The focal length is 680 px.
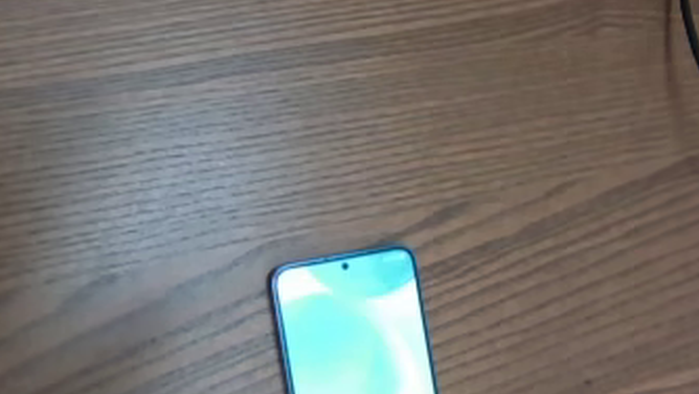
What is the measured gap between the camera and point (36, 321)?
0.914ft

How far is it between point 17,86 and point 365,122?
0.166 m

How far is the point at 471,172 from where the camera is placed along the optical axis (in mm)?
369

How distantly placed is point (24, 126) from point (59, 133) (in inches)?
0.61

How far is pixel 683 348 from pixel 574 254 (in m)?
0.088

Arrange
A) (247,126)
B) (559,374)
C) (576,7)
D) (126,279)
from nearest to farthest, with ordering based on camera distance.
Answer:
(126,279)
(247,126)
(559,374)
(576,7)

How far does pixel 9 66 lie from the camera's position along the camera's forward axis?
0.931 feet

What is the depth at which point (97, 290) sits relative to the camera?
0.290 m

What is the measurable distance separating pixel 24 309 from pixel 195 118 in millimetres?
116

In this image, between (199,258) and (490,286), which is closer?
(199,258)

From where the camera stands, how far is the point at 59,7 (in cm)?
29.5

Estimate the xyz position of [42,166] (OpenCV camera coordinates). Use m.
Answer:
(-0.136, -0.014, 0.286)

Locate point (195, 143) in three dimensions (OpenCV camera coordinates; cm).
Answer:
(-7.2, -2.5, 31.4)

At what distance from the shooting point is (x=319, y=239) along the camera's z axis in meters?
0.333

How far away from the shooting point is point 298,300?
318 millimetres

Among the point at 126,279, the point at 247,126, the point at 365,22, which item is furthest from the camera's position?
the point at 365,22

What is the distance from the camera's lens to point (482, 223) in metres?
0.369

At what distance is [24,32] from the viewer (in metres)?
0.288

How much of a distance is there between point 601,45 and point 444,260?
15.6 cm

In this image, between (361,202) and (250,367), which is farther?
(361,202)

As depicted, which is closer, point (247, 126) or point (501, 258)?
point (247, 126)

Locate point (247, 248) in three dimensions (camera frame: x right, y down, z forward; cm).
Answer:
(-4.8, 2.4, 31.9)

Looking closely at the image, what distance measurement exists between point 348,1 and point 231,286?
15.4 cm
